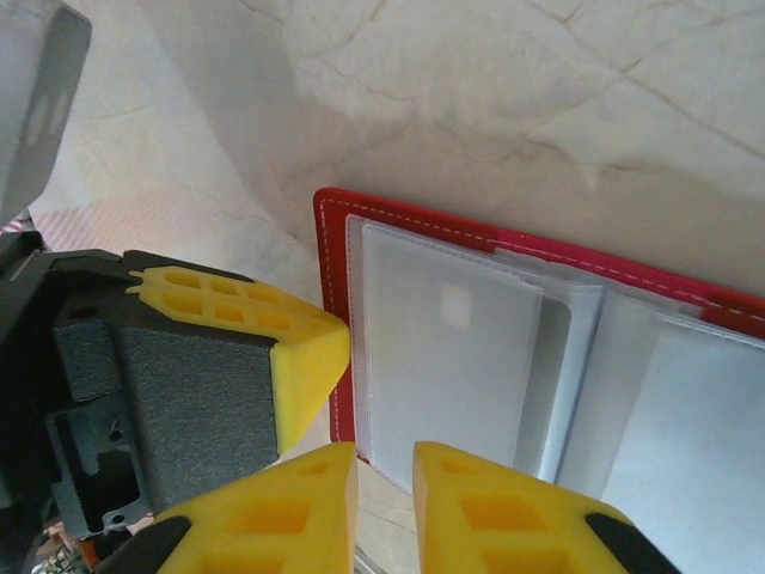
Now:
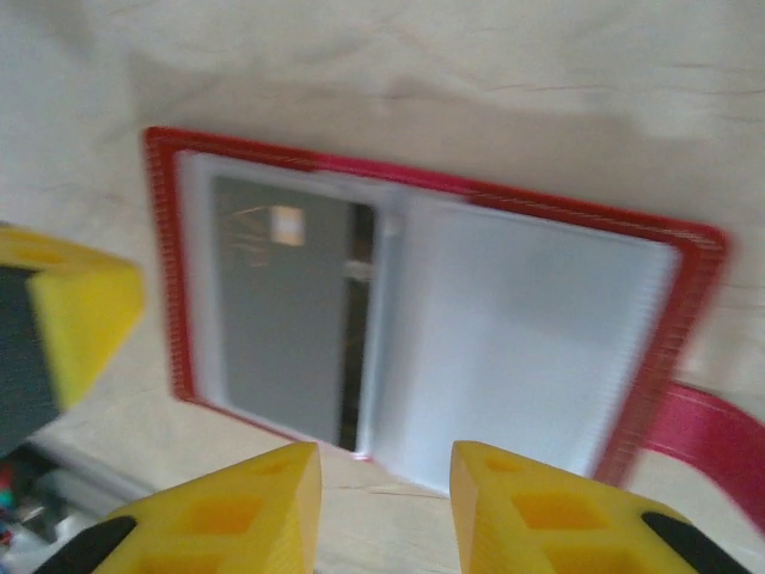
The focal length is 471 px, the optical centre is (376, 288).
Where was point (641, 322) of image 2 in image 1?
out of view
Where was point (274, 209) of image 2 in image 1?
[445, 288]
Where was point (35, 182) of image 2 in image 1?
[229, 213]
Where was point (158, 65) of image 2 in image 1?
[340, 116]
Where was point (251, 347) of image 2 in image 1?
[407, 414]
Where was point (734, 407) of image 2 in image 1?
out of view
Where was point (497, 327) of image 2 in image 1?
[729, 488]
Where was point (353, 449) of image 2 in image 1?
hidden
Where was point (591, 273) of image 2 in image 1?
out of view
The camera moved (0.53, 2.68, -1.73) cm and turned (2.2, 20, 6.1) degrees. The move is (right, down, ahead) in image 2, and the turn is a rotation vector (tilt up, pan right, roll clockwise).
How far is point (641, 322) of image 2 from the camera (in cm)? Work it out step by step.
Match in image 1: out of view, so can't triangulate
Estimated depth ≈ 11.5 cm
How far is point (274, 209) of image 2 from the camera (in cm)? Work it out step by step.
Match in image 1: (445, 288)
Lens distortion: small
Without the rotation = (445, 288) rotated by (-2.2, -20, -6.1) degrees = (280, 308)
Parallax in y = 308 - 209 = 99 px
Pixels from centre = 308 - 288 = 20 px
Depth = (focal length * move down - pixels from centre * move ahead) / parallax = (471 * 2.68 - 20 * (-1.73)) / 99 = (1262.28 - (-34.6)) / 99 = 1296.88 / 99 = 13.1 cm
